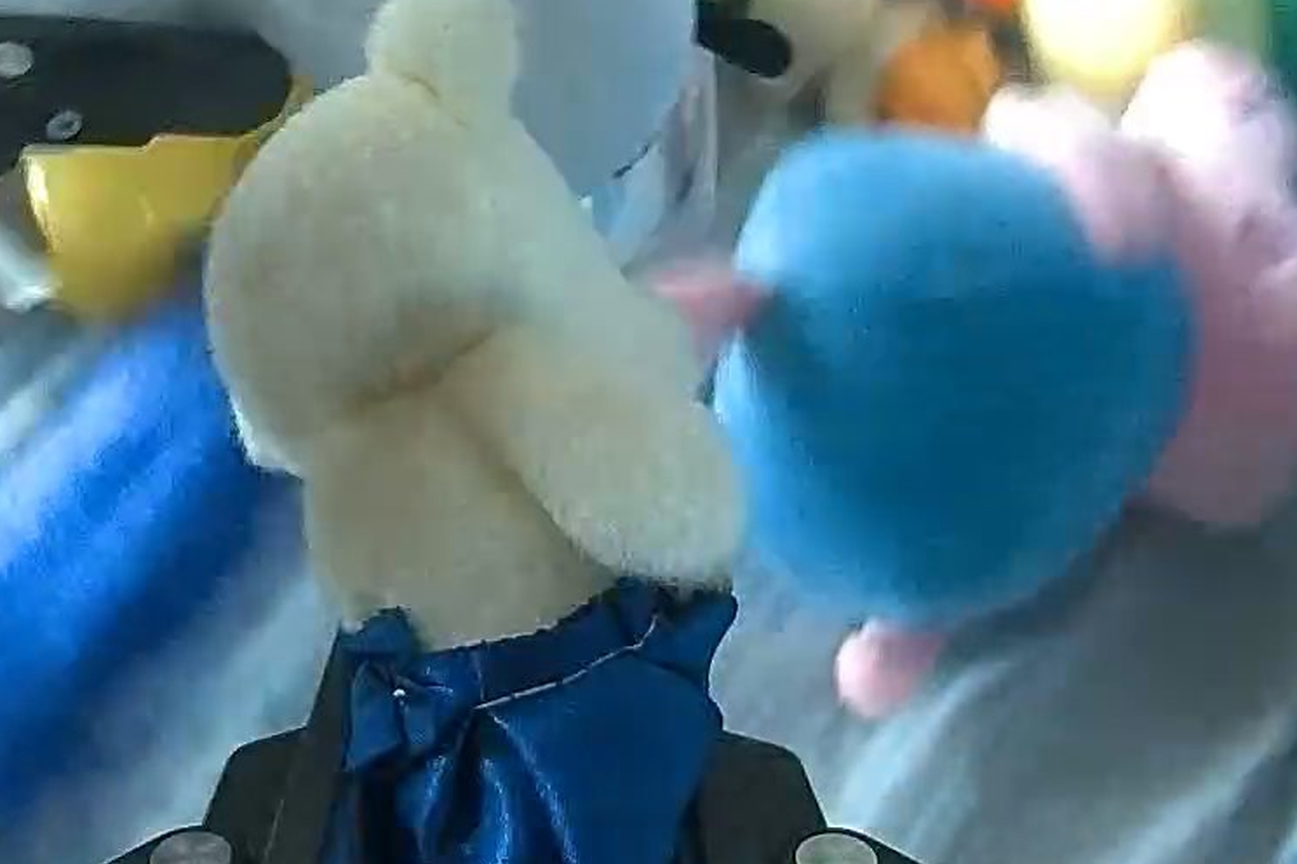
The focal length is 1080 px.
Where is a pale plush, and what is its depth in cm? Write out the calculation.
Location: (493, 429)
Endpoints: (315, 101), (584, 603)
Span in the image = sqrt((584 - 315)**2 + (603 - 101)**2) = 570 px
Real span ~ 5.3 cm
Distance = focal length * real span / span in the image = 1080 * 5.3 / 570 = 10.0 cm
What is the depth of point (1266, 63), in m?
0.255
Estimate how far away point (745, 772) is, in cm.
9.3
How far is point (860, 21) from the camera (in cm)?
30.6
